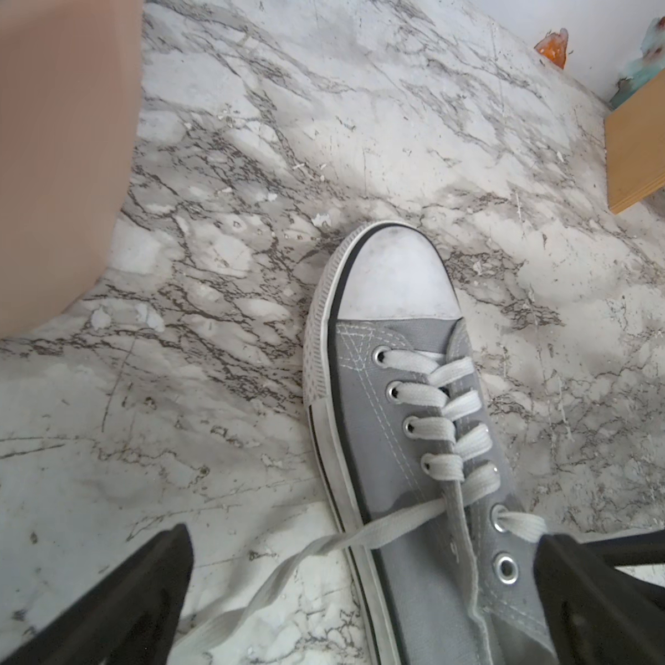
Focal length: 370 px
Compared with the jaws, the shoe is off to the right.
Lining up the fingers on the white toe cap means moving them 15 mm right and 35 mm up.
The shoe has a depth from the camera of 132 mm.
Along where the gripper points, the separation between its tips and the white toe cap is 92 mm.
